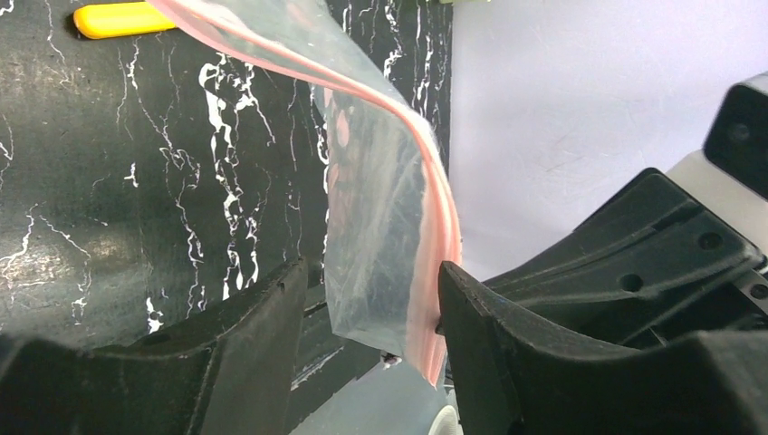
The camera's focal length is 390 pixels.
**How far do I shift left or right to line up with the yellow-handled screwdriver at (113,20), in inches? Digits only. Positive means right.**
-6.1

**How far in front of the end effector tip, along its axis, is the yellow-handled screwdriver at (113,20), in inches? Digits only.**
6.2

